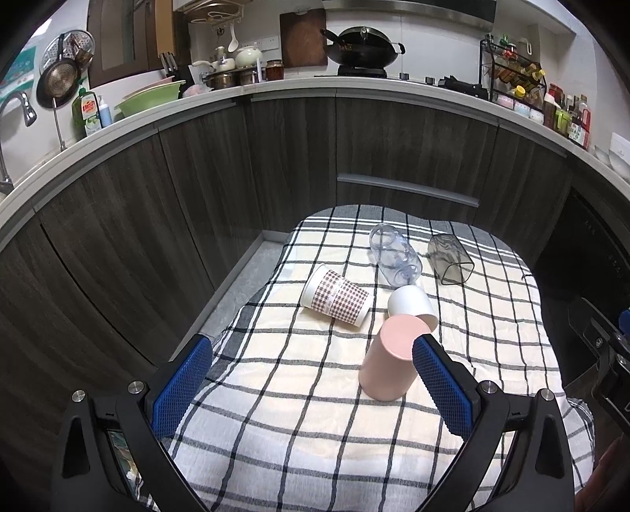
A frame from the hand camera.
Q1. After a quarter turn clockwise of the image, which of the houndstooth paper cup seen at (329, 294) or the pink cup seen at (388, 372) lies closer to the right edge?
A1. The houndstooth paper cup.

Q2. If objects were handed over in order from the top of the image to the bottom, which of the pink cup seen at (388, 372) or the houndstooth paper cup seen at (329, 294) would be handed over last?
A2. The pink cup.

